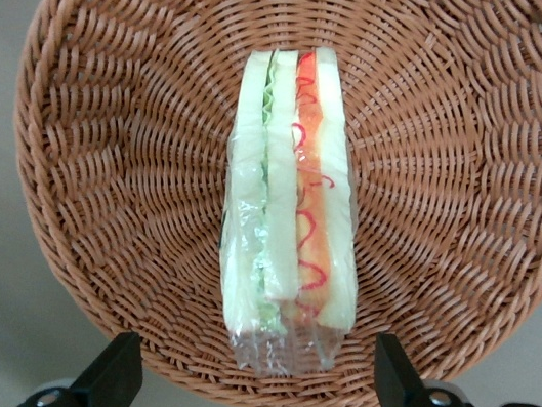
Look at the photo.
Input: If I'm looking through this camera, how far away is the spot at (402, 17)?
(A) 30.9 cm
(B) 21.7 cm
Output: (B) 21.7 cm
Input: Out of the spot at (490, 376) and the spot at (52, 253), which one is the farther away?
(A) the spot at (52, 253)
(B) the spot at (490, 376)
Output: (B) the spot at (490, 376)
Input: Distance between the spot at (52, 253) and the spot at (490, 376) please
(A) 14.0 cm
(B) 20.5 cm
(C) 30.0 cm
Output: (C) 30.0 cm
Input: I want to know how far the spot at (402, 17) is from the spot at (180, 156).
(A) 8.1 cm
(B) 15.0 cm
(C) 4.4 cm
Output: (B) 15.0 cm
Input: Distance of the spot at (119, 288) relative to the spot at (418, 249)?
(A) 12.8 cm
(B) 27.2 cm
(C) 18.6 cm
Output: (C) 18.6 cm
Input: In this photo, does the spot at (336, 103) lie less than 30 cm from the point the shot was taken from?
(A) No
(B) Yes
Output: (B) Yes
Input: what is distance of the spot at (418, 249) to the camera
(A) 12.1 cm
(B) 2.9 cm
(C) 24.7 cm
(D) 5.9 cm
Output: (C) 24.7 cm
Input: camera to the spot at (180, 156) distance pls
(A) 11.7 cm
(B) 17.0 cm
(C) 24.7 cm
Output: (C) 24.7 cm
